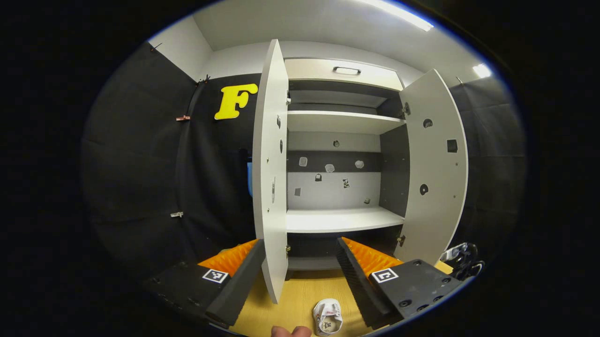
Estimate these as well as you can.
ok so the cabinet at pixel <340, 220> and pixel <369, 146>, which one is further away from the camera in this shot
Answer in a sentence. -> Of the cabinet at pixel <340, 220> and pixel <369, 146>, the one farther from the camera is pixel <369, 146>.
